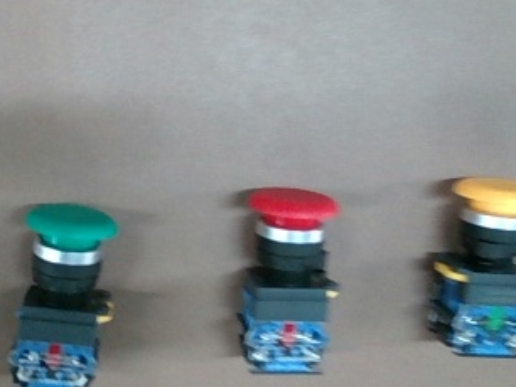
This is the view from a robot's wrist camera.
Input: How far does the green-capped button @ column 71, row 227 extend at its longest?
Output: 35 millimetres
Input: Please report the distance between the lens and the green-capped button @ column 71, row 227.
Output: 260 millimetres
